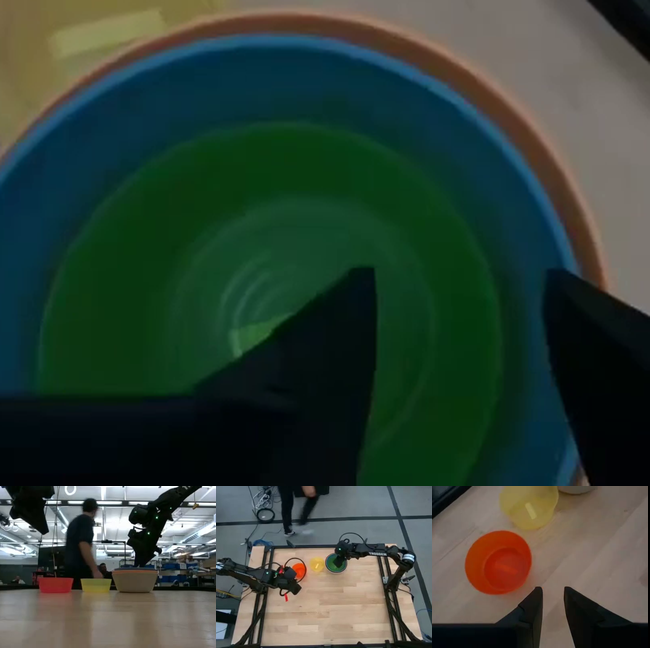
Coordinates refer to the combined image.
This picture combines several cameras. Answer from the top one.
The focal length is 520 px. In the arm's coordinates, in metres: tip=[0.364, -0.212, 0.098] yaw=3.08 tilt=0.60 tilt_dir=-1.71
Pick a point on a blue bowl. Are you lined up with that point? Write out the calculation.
Blue bowl: at (31, 198)
Where the gripper would land, going straight down: (422, 303)
Gap right in the image: about -0.100 m
Gap up in the image: about 0.022 m
Image right, in the arm's axes = (cos(yaw), sin(yaw)) = (cos(3.08), sin(3.08)) = (-0.998, 0.062)
Image up, in the arm's axes = (-sin(yaw), cos(yaw)) = (-0.062, -0.998)
Move = gap right * image right + gap up * image up = -0.100 * (-0.998, 0.062) + 0.022 * (-0.062, -0.998) = (0.098, -0.028) m
Goal = tip + move = (0.364, -0.212) + (0.098, -0.028) = (0.462, -0.240) m
Distance to move = sqrt(0.098^2 + (-0.028)^2) = 0.102 m
Lined up (within 0.02 m)? 0.102 >= 0.02, so no
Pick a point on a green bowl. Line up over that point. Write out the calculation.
Green bowl: at (271, 269)
Where the gripper would land, going straight down: (422, 303)
Gap right in the image: about -0.053 m
Gap up in the image: about 0.012 m
Image right, in the arm's axes = (cos(yaw), sin(yaw)) = (cos(3.08), sin(3.08)) = (-0.998, 0.062)
Image up, in the arm's axes = (-sin(yaw), cos(yaw)) = (-0.062, -0.998)
Move = gap right * image right + gap up * image up = -0.053 * (-0.998, 0.062) + 0.012 * (-0.062, -0.998) = (0.052, -0.015) m
Goal = tip + move = (0.364, -0.212) + (0.052, -0.015) = (0.416, -0.227) m
Distance to move = sqrt(0.052^2 + (-0.015)^2) = 0.054 m
Lined up to begin with (within 0.02 m)? 0.054 >= 0.02, so no
